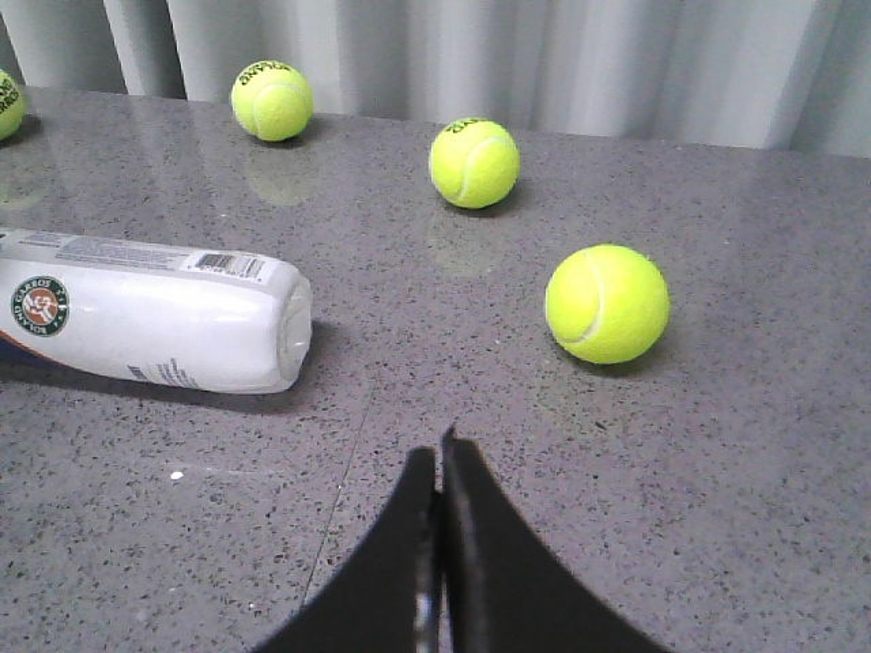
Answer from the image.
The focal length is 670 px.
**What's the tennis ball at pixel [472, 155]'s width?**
Roughly 67 millimeters.

